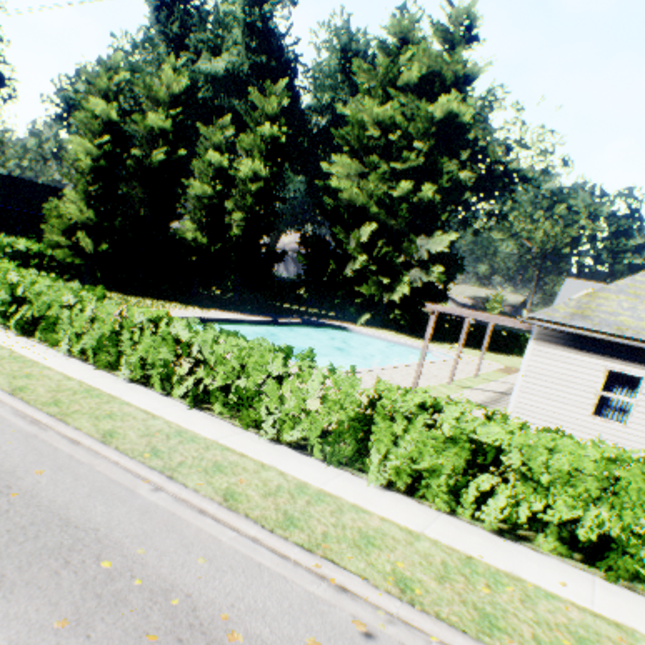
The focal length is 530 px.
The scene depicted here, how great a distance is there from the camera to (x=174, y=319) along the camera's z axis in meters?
12.7

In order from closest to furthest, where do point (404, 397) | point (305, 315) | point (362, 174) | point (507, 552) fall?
1. point (507, 552)
2. point (404, 397)
3. point (305, 315)
4. point (362, 174)

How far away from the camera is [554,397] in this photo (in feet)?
54.7

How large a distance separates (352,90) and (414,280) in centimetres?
3341

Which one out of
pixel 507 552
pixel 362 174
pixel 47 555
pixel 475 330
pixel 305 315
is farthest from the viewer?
pixel 475 330

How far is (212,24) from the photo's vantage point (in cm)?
5014

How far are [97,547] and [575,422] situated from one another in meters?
14.7

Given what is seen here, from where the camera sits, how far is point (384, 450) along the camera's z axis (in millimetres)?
9100

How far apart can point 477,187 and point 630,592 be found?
141 feet

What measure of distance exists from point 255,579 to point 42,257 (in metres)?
29.8

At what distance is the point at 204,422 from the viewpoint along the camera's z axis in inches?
411

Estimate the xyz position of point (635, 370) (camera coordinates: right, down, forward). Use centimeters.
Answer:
(860, 146, 1580)

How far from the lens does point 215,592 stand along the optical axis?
5260 millimetres

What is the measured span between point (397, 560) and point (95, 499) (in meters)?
4.04

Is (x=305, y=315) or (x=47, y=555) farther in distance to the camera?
(x=305, y=315)

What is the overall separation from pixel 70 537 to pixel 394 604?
3728mm

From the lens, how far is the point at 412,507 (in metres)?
8.62

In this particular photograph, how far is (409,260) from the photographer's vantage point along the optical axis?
44683 mm

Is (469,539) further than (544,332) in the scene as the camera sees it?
No

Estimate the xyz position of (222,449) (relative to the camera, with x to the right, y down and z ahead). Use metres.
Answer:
(-1.81, 2.27, 9.17)

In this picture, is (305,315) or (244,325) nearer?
(244,325)

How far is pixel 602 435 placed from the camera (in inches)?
633

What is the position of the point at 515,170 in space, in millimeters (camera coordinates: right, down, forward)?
(14532, -11324, 44699)
